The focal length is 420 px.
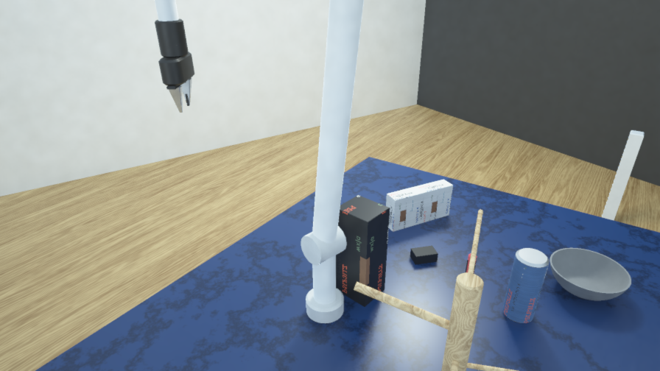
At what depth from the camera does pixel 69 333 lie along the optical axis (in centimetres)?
159.6

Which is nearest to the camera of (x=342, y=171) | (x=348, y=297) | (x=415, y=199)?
(x=342, y=171)

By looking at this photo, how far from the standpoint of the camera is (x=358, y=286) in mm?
482

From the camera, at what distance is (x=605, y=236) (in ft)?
3.262

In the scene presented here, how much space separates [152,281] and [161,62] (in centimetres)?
127.3

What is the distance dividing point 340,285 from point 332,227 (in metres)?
0.197

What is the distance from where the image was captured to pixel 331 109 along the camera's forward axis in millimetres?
561

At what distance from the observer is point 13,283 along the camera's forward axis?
6.107ft

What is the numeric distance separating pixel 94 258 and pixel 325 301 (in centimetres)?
170.8

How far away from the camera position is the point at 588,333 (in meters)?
0.733

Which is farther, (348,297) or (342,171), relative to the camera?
(348,297)

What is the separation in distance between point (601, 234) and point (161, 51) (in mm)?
1102

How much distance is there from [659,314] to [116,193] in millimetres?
2684

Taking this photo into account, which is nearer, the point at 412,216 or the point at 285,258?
the point at 285,258

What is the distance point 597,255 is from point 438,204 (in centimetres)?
35.2

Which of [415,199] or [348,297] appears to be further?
[415,199]

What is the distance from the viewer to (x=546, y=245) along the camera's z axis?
3.166ft

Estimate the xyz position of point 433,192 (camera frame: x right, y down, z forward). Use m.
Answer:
(0.255, 0.017, 1.026)

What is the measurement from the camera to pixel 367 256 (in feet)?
2.428

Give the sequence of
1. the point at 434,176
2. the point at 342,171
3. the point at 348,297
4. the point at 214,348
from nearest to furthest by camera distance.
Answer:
the point at 342,171
the point at 214,348
the point at 348,297
the point at 434,176

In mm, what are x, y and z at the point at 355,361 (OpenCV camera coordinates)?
(42, 290, 684)

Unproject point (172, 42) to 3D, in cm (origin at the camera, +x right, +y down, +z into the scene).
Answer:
(-33.5, -30.5, 88.7)

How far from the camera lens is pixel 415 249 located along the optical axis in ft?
3.017
